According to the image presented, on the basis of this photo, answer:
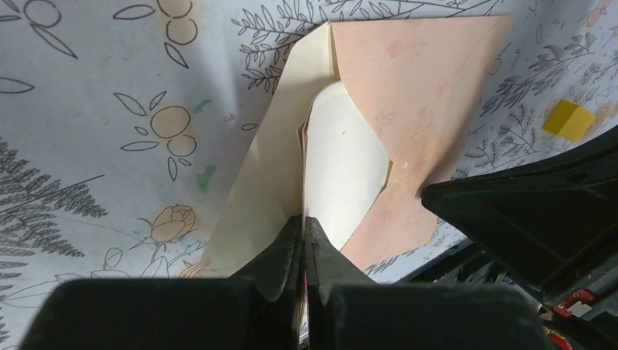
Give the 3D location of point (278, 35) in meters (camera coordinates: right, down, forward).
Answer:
(-0.010, -0.048, 0.115)

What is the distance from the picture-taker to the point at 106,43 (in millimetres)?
91

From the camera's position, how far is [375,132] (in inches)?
6.44

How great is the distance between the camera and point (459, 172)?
23.1 centimetres

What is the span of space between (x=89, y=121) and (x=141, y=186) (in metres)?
0.028

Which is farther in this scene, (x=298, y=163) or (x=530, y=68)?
(x=530, y=68)

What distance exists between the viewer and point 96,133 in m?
0.102

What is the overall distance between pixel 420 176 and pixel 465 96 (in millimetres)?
53

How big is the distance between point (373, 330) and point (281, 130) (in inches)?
4.39

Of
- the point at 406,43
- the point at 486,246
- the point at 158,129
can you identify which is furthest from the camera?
the point at 486,246

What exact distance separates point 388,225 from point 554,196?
9.1 centimetres

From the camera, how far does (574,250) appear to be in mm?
166

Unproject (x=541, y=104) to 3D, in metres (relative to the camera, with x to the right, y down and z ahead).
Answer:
(0.166, -0.050, 0.239)

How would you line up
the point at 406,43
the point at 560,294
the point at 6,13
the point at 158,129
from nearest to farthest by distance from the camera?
1. the point at 6,13
2. the point at 158,129
3. the point at 406,43
4. the point at 560,294

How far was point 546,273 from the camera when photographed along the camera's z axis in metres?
0.177

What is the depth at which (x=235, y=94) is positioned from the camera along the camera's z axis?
0.118m

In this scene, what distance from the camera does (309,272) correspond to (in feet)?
0.279

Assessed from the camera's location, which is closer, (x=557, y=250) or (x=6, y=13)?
(x=6, y=13)

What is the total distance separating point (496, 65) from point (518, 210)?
0.081 m

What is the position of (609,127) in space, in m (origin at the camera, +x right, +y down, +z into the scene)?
(0.304, -0.048, 0.338)

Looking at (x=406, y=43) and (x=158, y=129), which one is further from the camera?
(x=406, y=43)

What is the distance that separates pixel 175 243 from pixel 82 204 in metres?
0.040

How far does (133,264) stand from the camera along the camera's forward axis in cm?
13.3
